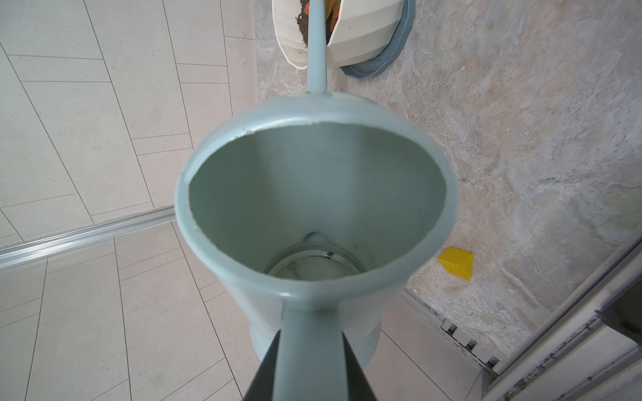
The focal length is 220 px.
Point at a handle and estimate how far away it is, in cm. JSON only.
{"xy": [311, 376], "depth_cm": 4.7}
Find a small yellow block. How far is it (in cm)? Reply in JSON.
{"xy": [455, 259], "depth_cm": 29.7}
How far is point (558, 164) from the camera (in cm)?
21.8
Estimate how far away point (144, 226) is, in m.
0.59
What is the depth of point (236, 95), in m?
0.63
